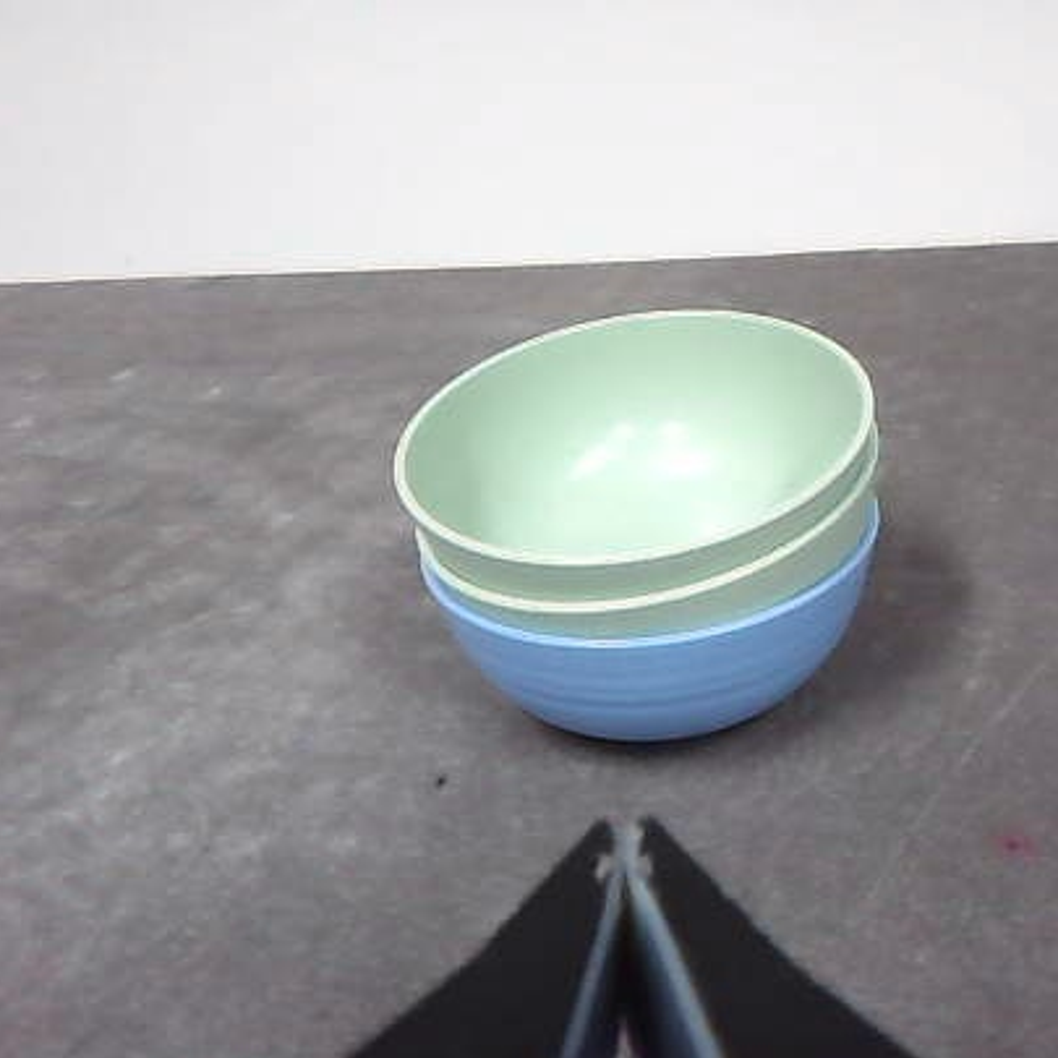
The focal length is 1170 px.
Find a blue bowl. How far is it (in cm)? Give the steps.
Position in the image: (701, 680)
Edges: (472, 660), (853, 612)
Size in the image = sqrt((853 - 472)^2 + (660 - 612)^2) = 384 px
Actual size ≈ 10.6 cm
Depth = focal length * actual size / size in the image = 1170 * 10.6 / 384 = 32.3 cm
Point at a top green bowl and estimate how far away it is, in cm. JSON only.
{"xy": [633, 455], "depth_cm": 38.9}
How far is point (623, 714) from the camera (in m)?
0.32
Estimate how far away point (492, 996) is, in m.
0.09
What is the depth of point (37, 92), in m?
0.78
